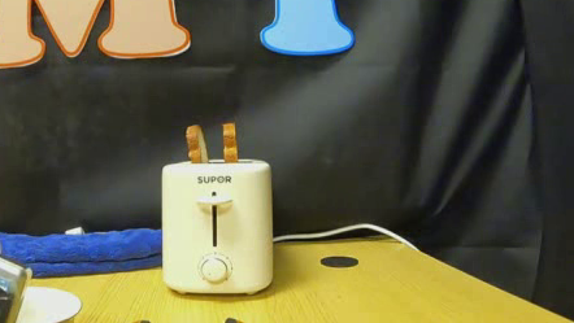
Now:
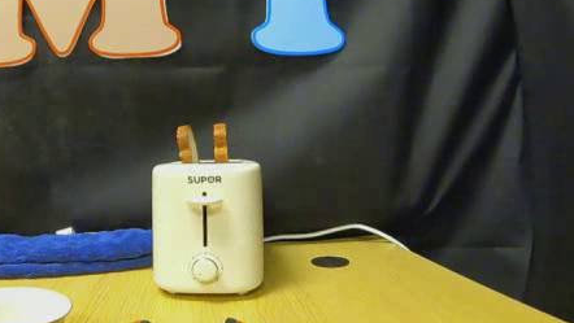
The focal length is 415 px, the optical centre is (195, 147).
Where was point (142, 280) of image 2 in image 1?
[151, 280]
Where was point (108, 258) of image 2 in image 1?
[117, 258]
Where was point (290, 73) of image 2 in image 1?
[299, 72]
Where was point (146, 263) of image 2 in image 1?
[155, 263]
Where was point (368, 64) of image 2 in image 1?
[377, 63]
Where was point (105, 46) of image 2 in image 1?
[114, 46]
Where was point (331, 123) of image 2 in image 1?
[341, 123]
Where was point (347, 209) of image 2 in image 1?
[356, 209]
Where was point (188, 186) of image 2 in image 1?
[198, 186]
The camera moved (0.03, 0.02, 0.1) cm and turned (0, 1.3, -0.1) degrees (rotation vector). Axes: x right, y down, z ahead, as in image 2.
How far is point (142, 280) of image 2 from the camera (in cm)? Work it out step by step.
In image 1: (151, 280)
Lens distortion: too large to triangulate
Estimated depth ≈ 52.3 cm
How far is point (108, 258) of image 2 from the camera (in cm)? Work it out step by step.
In image 1: (117, 258)
Lens distortion: too large to triangulate
Estimated depth ≈ 56.5 cm
